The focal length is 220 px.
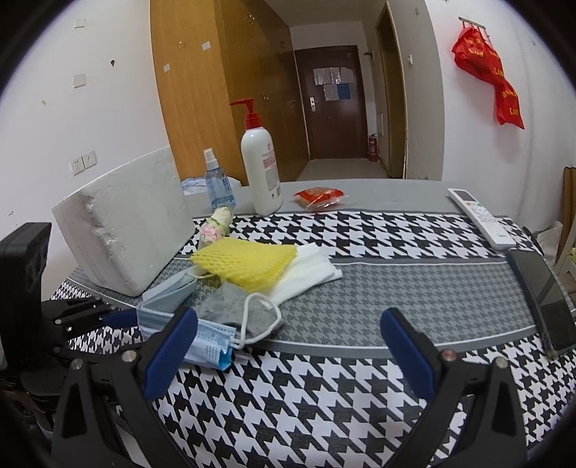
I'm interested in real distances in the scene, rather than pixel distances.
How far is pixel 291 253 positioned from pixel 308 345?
0.322 ft

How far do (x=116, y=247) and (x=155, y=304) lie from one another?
10.5 cm

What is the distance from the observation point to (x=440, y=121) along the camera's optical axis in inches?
34.44

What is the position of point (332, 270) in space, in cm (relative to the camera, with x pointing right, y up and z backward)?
(4.7, -2.8, -22.8)

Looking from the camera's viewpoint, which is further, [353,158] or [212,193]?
[353,158]

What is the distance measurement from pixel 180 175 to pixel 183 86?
720 millimetres

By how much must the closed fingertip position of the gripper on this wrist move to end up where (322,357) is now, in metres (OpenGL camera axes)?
(0.026, -0.052, -0.025)

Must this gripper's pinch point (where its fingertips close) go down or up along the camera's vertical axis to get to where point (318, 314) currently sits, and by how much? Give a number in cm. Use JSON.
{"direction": "down", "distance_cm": 2.6}

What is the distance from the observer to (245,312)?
6.81 inches

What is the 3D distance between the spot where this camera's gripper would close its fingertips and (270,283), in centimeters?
8.0

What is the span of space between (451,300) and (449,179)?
1.221 meters

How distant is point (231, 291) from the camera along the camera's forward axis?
8.11 inches

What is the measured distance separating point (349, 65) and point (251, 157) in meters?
3.698

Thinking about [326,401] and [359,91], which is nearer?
[326,401]

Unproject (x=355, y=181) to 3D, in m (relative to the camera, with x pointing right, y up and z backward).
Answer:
(0.145, 0.136, -0.446)

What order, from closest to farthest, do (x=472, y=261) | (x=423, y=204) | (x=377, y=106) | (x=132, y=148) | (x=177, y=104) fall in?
1. (x=472, y=261)
2. (x=423, y=204)
3. (x=132, y=148)
4. (x=177, y=104)
5. (x=377, y=106)

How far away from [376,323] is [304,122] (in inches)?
150.54

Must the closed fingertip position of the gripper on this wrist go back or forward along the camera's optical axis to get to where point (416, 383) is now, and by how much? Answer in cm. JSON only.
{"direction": "back", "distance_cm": 6.7}

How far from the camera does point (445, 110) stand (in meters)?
0.786

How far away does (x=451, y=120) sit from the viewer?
2.639ft

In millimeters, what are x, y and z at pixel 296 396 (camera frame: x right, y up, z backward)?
(6, -108, -131)

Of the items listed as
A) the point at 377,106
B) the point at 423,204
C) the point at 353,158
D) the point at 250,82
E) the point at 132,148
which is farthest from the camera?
the point at 353,158

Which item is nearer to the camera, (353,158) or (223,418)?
(223,418)

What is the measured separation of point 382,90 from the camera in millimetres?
2103

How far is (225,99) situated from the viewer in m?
1.142

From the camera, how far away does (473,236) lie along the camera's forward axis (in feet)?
0.775

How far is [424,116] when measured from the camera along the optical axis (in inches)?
43.44
